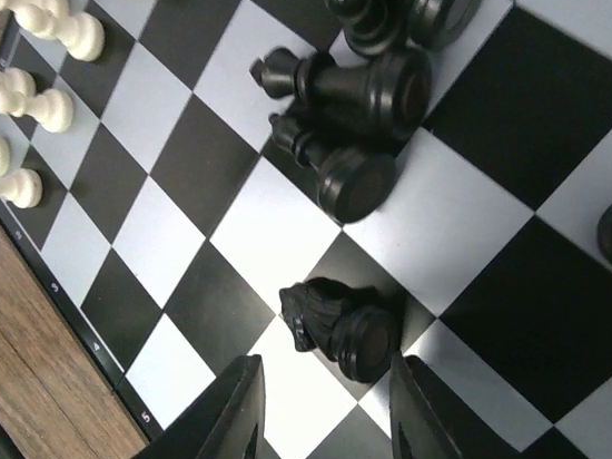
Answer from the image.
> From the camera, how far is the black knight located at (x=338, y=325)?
0.099 m from the camera.
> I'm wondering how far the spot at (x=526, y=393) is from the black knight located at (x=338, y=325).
That's roughly 0.043 m.
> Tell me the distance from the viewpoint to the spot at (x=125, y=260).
0.153 m from the camera.
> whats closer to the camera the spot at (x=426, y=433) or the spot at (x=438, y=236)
The spot at (x=426, y=433) is nearer.
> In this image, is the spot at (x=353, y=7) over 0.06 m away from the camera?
Yes.
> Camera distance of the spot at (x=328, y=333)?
Roughly 0.101 m from the viewpoint.
